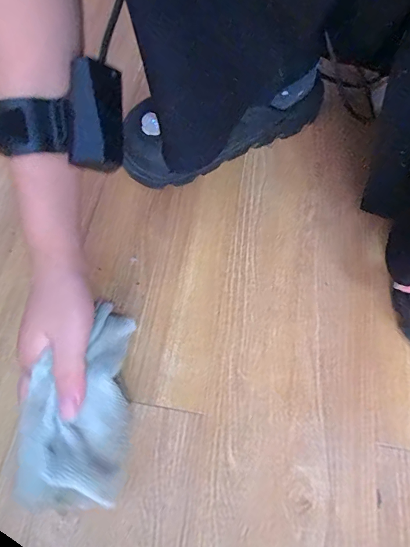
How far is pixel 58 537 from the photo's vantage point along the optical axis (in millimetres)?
285

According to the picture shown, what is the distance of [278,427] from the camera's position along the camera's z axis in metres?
0.33

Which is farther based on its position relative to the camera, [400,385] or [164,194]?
[164,194]

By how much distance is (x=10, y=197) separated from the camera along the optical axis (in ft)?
1.34

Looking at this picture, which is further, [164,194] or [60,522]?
[164,194]

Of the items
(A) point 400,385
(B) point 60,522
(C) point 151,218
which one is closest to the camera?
(B) point 60,522

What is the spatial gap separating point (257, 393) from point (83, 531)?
0.17 meters

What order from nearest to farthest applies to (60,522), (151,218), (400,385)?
1. (60,522)
2. (400,385)
3. (151,218)

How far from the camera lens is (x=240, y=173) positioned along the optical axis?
1.432 ft

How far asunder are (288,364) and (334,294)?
87 mm

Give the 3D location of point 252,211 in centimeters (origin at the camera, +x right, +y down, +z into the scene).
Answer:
(5.2, -6.7, 41.9)

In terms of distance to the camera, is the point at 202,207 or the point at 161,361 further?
the point at 202,207

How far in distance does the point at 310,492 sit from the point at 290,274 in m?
0.19

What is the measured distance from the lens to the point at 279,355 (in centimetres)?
35.4

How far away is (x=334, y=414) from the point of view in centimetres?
33.2

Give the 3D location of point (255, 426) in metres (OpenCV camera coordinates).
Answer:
(0.042, 0.129, 0.324)

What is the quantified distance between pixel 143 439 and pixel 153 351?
7.3cm

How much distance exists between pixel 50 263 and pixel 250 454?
218 millimetres

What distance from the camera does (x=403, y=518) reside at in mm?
303

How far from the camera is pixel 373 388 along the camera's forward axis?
0.34 meters

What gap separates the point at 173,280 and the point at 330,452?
0.20 meters

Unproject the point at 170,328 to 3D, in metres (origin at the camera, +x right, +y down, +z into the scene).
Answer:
(-0.032, 0.051, 0.357)

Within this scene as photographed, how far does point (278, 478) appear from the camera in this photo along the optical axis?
1.016 feet
